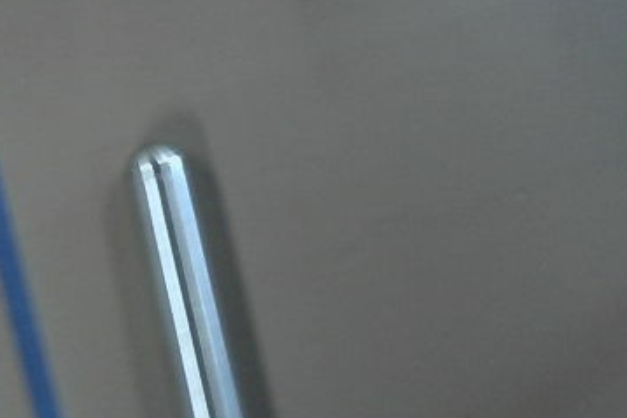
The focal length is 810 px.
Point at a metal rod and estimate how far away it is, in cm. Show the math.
Location: (170, 221)
Opposite edges: (172, 335), (222, 324)
Span in the image = √((222 − 172)² + (335 − 324)²) = 51 px
Actual span ≈ 1.9 cm
Depth = focal length × actual span ÷ span in the image = 810 × 1.9 ÷ 51 = 30.2 cm
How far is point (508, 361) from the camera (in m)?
0.334
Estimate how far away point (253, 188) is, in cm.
32.7
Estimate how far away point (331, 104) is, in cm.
33.4
